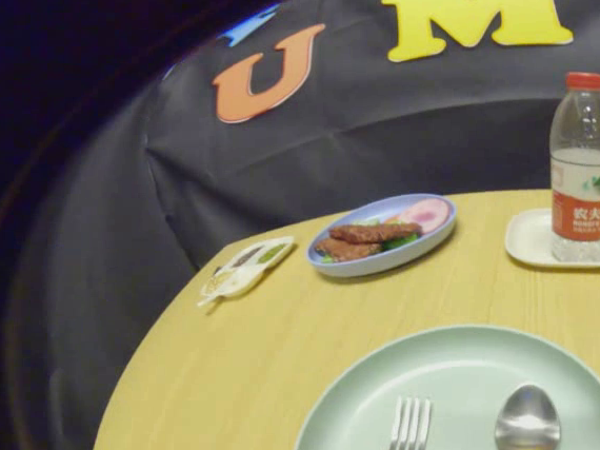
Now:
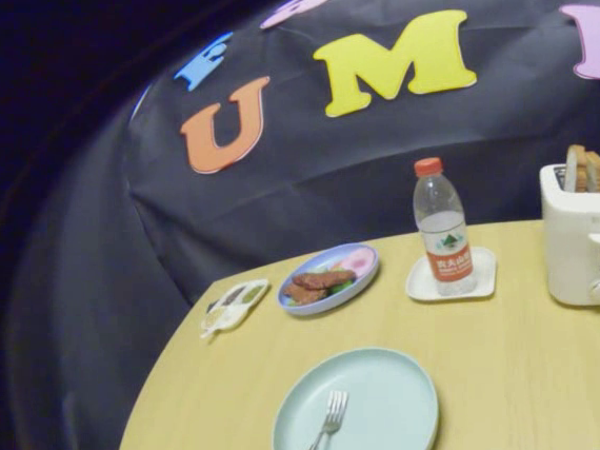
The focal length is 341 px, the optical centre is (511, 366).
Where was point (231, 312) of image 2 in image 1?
[240, 275]
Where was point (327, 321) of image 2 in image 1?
[382, 287]
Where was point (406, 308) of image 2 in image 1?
[508, 274]
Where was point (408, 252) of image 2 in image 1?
[494, 209]
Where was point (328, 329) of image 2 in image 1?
[384, 296]
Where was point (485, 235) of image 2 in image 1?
hidden
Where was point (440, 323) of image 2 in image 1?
[565, 297]
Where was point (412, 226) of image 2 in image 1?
[484, 188]
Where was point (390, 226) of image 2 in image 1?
[459, 182]
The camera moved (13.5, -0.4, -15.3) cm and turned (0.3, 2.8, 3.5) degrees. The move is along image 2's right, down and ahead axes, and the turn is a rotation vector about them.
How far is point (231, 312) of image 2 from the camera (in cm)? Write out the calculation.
In image 1: (240, 275)
Lens distortion: too large to triangulate
Depth ≈ 51.5 cm
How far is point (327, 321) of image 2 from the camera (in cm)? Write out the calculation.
In image 1: (382, 287)
Lens distortion: too large to triangulate
Depth ≈ 49.0 cm
